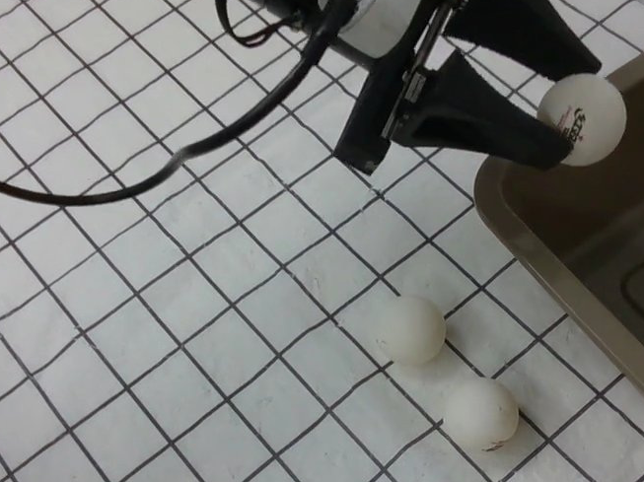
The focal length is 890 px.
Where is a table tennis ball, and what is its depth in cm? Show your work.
Pixel: (582, 110)
Edge pixels: (563, 78), (606, 155)
Apparent size = √((606 − 563)² + (155 − 78)²) = 88 px
True size ≈ 3.9 cm
Distance from the camera = focal length × true size ÷ apparent size = 890 × 3.9 ÷ 88 = 39.4 cm
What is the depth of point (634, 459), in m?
0.48
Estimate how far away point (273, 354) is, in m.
0.53
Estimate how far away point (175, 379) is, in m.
0.53
